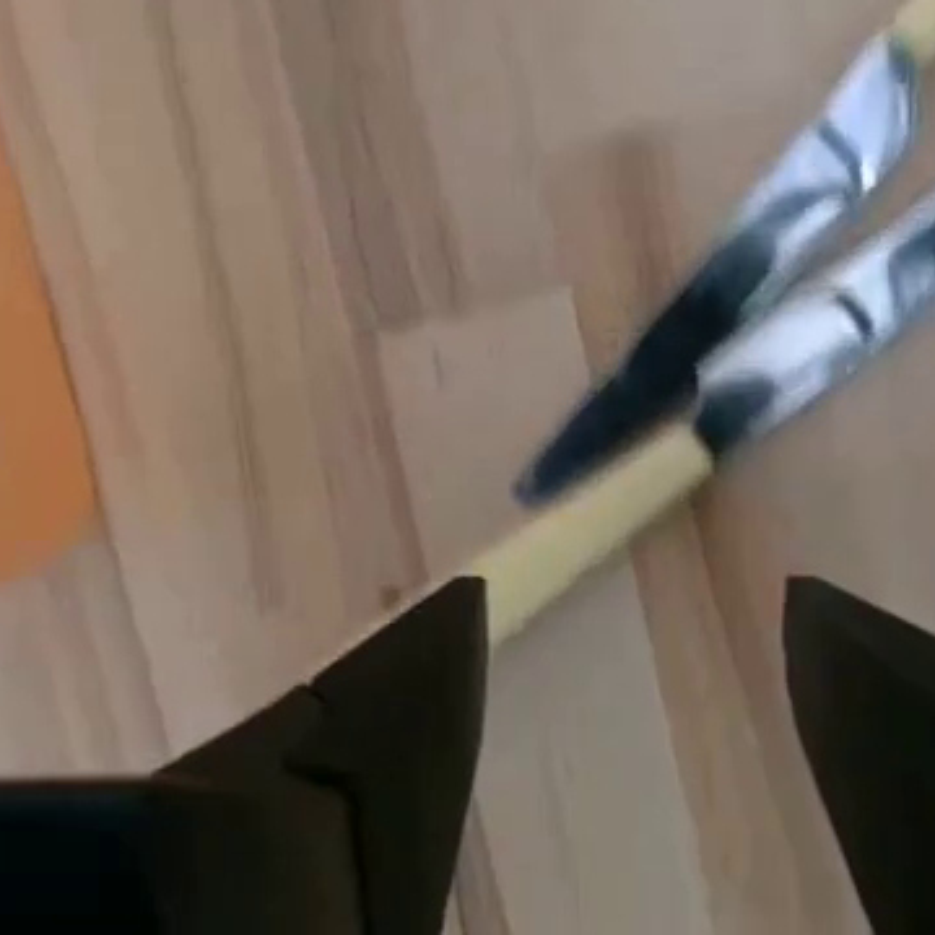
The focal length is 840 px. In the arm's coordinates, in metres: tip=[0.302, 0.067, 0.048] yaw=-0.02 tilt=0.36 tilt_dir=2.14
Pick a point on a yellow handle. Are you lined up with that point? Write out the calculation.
Yellow handle: at (583, 531)
Going straight down, the gripper lands at: (676, 556)
Error right in the image ~ -0.019 m
Error up in the image ~ 0.006 m
Image right, in the arm's axes = (cos(yaw), sin(yaw)) = (cos(-0.02), sin(-0.02)) = (1.000, -0.020)
Image up, in the arm's axes = (-sin(yaw), cos(yaw)) = (0.020, 1.000)
Move = error right * image right + error up * image up = -0.019 * (1.000, -0.020) + 0.006 * (0.020, 1.000) = (-0.019, 0.006) m
New position = tip + move = (0.302, 0.067) + (-0.019, 0.006) = (0.283, 0.073) m
Length of the move = sqrt((-0.019)**2 + 0.006**2) = 0.01992 m
Lined up (within 0.02 m)? 0.01992 < 0.02, so yes
